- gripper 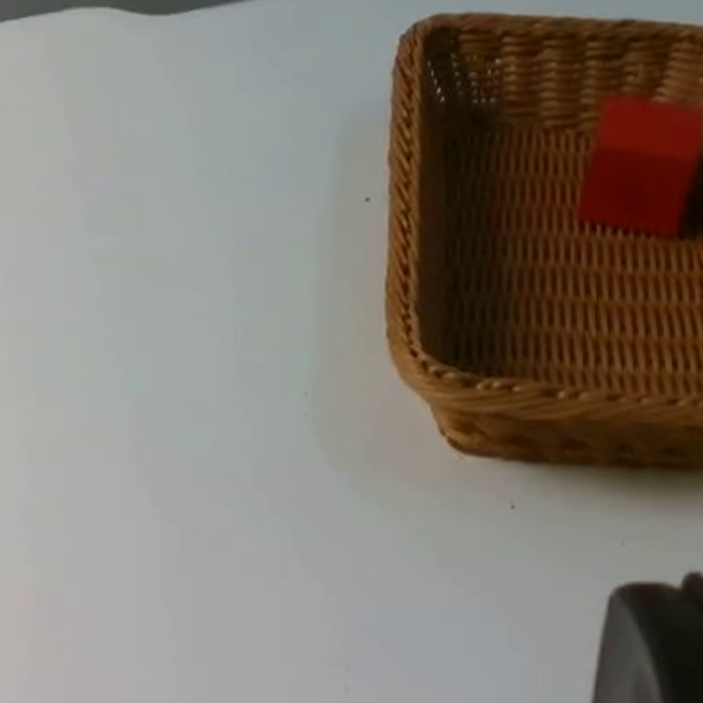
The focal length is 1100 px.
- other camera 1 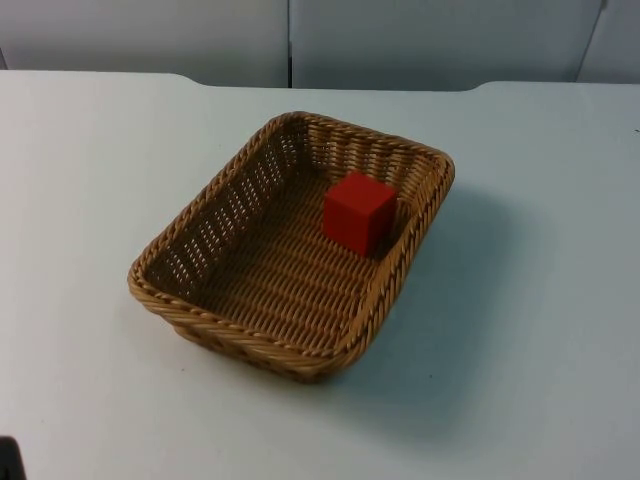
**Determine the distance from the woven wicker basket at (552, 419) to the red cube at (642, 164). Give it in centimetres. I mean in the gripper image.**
17.6 cm.

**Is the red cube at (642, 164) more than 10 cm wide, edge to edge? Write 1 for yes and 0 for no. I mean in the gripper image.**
0

